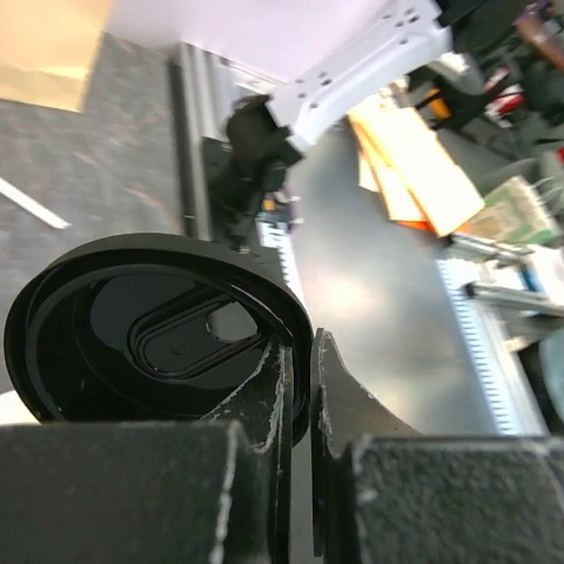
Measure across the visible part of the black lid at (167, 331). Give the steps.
Physical span ≈ 8.4 cm
Edges: (8, 320), (311, 341)
Span in pixels = √((311 - 8)² + (341 - 320)²) = 304 px
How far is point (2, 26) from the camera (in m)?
0.432
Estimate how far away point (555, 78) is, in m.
3.398
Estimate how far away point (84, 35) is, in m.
0.470
